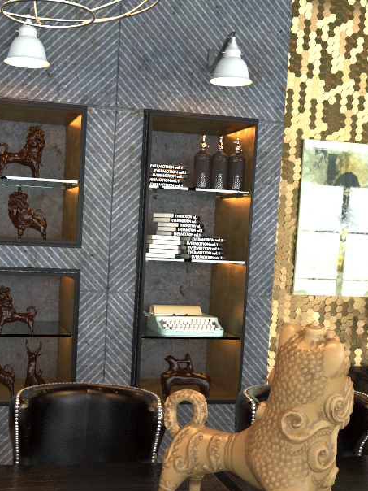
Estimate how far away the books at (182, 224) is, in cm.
469.6
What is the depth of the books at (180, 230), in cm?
465.6
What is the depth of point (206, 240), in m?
4.745
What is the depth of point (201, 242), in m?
4.743
